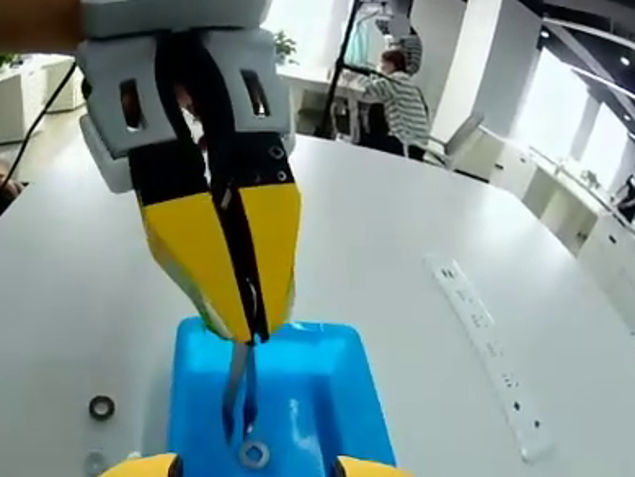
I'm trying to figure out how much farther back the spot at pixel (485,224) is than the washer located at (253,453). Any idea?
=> approximately 0.464 metres
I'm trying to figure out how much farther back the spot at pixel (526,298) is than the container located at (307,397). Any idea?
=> approximately 0.229 metres
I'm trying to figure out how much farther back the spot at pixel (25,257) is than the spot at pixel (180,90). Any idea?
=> approximately 0.140 metres
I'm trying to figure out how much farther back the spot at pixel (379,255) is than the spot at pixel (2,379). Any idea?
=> approximately 0.270 metres
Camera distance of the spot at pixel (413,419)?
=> approximately 0.241 metres
